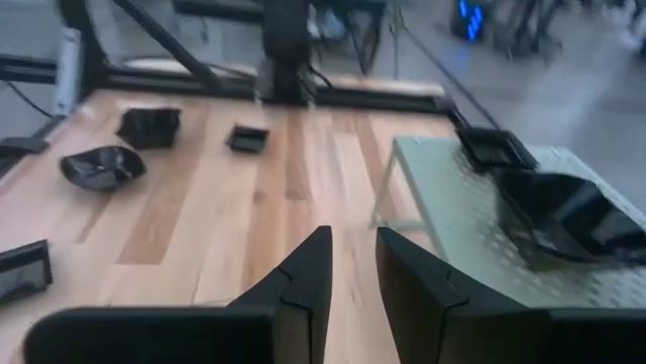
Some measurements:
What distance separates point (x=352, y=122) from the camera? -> 65.0 cm.
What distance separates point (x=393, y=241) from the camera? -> 9.2 cm.
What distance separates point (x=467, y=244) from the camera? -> 24.6 cm.
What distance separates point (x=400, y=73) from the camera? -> 321.4 cm.
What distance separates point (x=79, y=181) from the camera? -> 40.7 cm.
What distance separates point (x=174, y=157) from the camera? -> 49.9 cm.
